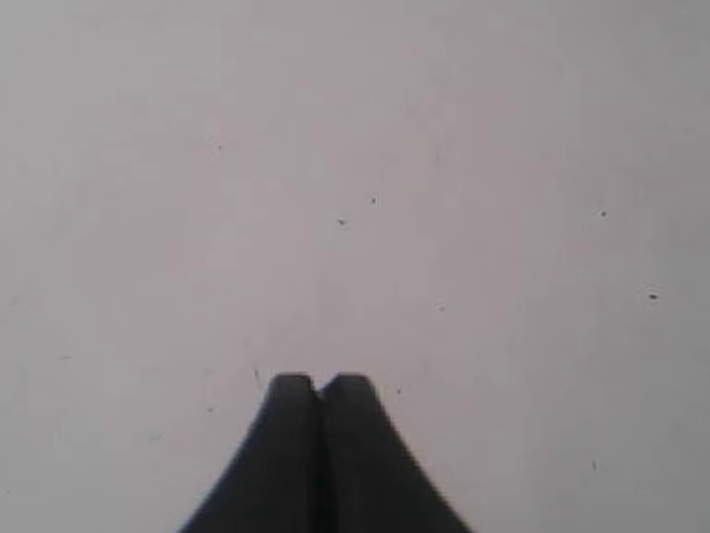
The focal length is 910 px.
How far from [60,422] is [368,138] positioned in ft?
0.513

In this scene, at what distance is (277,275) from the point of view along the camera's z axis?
1.018ft

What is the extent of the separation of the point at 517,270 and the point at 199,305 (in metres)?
0.106

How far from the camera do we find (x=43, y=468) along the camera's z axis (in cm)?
26.8

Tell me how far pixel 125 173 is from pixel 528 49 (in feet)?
0.578

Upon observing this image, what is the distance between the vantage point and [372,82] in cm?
38.0

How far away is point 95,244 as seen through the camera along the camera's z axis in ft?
1.070

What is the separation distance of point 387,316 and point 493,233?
2.02 inches

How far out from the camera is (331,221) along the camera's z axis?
326 millimetres

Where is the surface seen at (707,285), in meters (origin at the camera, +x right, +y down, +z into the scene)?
(0.110, 0.005, 0.297)

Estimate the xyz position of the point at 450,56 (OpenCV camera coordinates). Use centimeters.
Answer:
(4.1, -9.0, 38.8)

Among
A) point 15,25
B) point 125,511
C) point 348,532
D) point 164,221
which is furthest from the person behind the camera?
point 15,25

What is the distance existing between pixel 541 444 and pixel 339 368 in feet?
0.206

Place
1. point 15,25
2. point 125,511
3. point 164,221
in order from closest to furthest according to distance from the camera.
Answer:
point 125,511, point 164,221, point 15,25

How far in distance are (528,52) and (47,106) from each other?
20.7 cm

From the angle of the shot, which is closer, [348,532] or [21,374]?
[348,532]

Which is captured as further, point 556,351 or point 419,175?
point 419,175

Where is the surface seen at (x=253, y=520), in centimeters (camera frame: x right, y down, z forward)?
(-0.9, 2.2, 8.3)

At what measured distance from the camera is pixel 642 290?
0.297 meters

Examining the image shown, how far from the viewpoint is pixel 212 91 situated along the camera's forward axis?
38.3cm

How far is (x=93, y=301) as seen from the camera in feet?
1.010

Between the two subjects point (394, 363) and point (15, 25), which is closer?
point (394, 363)

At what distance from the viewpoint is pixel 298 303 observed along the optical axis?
11.88 inches
